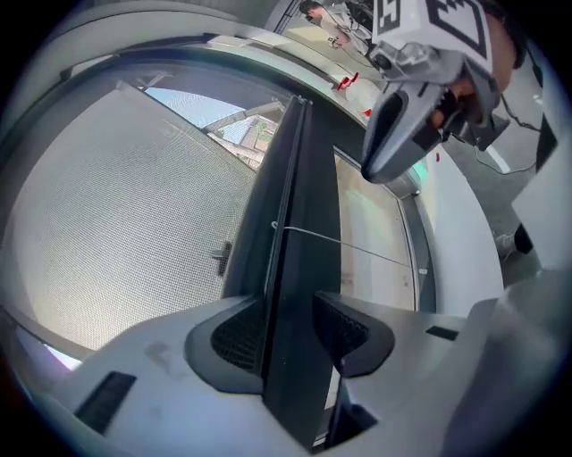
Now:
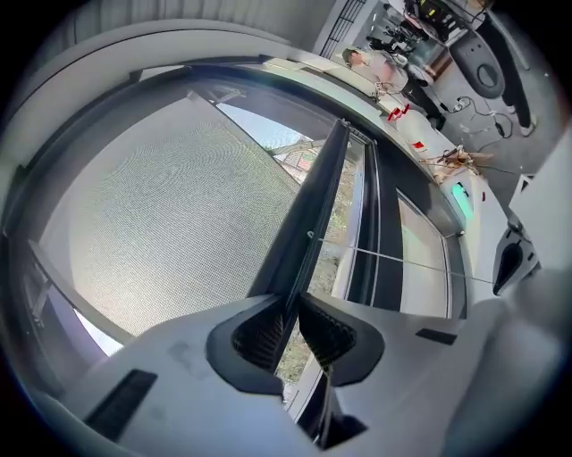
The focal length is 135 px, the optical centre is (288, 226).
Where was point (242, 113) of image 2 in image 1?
[174, 95]
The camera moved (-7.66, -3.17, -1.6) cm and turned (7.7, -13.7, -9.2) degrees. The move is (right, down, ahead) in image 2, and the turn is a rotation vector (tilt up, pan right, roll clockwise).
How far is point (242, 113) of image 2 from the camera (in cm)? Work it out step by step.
Match in image 1: (174, 95)
Lens distortion: too large to triangulate
Estimated depth ≈ 42.6 cm
